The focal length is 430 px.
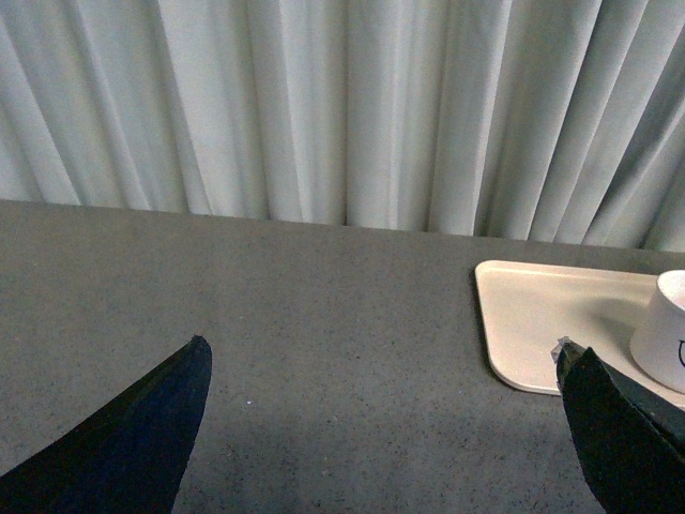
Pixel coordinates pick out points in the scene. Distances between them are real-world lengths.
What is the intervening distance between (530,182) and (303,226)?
345mm

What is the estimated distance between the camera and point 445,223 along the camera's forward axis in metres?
0.66

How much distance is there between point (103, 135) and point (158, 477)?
0.72 metres

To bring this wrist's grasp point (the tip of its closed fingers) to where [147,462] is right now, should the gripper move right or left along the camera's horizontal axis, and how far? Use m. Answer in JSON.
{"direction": "left", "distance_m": 0.043}

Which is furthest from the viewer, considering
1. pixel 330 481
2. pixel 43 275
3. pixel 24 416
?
pixel 43 275

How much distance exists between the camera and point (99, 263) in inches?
23.04

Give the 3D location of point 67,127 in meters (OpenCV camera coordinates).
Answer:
(-0.432, -0.213, 0.667)

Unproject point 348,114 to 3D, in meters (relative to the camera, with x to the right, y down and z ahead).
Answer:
(0.009, -0.210, 0.600)

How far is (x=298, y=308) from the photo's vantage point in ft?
1.65

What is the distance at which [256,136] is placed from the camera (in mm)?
646

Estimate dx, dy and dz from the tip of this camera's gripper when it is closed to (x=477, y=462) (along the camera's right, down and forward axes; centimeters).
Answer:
(9.8, 13.5, 23.3)

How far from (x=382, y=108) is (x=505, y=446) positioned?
16.81 inches

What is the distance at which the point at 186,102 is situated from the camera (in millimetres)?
583

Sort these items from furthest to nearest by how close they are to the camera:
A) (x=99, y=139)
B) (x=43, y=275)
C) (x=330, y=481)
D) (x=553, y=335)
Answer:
(x=99, y=139) > (x=43, y=275) > (x=553, y=335) > (x=330, y=481)

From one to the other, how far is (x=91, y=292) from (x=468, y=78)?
1.770 ft

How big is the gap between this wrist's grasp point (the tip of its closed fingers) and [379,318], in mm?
391

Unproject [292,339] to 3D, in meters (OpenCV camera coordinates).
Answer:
(-0.053, 0.082, 0.456)

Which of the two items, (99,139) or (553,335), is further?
(99,139)

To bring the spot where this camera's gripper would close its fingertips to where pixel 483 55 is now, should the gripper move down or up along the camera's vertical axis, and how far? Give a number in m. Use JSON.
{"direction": "up", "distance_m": 0.271}

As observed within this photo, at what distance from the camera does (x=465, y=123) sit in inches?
22.22

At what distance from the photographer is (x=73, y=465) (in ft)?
0.20

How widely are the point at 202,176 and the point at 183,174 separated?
0.123ft

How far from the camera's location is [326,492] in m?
0.31

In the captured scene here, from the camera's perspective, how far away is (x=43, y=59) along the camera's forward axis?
60.5 cm

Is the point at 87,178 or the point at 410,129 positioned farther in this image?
the point at 87,178

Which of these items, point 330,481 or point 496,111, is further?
point 496,111

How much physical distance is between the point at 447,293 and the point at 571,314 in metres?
0.14
